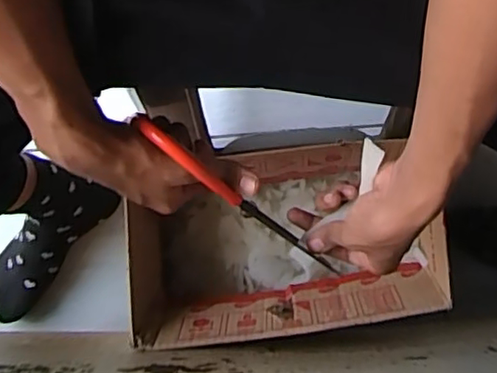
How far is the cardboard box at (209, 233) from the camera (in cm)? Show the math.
Opposite edges: (126, 260), (444, 225)
True size ≈ 34.9 cm
Size in pixels = √((444 - 126)² + (260 - 225)²) = 320 px
Focal length ≈ 580 px
Depth = focal length × true size / size in pixels = 580 × 34.9 / 320 = 63.3 cm
